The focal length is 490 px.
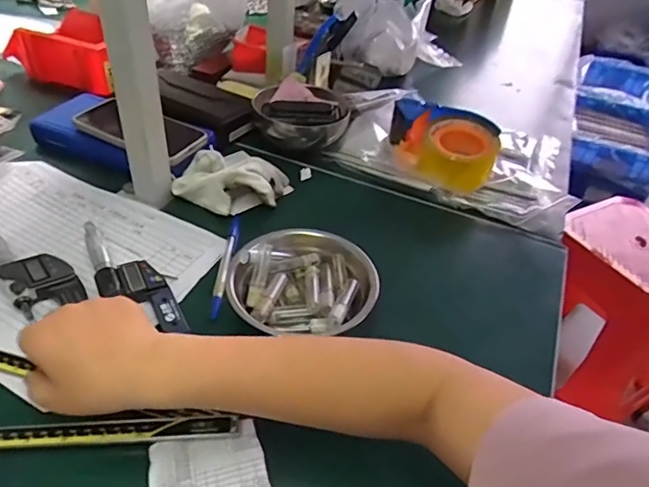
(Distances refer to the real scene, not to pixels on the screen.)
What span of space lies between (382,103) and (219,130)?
0.225 meters

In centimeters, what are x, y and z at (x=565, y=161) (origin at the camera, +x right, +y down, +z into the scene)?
(34.7, -11.8, 70.5)

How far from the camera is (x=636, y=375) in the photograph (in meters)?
1.175

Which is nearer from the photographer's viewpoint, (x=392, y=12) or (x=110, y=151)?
(x=110, y=151)

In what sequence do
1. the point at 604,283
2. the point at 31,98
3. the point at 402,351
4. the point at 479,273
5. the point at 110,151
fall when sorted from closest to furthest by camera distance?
the point at 402,351, the point at 479,273, the point at 110,151, the point at 31,98, the point at 604,283

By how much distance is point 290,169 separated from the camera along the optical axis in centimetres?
63.5

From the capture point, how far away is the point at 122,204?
0.551m

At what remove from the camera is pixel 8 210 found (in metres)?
0.531

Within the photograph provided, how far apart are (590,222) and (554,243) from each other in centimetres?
54.0

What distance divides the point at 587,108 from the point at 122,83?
1547 millimetres

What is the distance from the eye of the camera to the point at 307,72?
2.349 feet

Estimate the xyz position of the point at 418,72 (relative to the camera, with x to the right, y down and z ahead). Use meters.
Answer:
(0.202, -0.368, 1.053)

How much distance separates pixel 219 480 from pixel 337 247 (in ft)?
0.727

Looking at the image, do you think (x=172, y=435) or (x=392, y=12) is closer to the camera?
(x=172, y=435)

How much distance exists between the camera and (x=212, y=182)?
1.782ft

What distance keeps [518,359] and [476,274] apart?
0.095m

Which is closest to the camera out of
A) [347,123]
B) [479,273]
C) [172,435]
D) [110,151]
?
[172,435]

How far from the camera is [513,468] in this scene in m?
0.227

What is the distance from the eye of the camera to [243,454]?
0.352 metres

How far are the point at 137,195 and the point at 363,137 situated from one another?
313mm

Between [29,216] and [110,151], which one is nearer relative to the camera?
[29,216]

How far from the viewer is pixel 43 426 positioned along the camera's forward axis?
13.79 inches

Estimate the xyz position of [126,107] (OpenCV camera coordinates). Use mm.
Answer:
(-193, -133, 480)
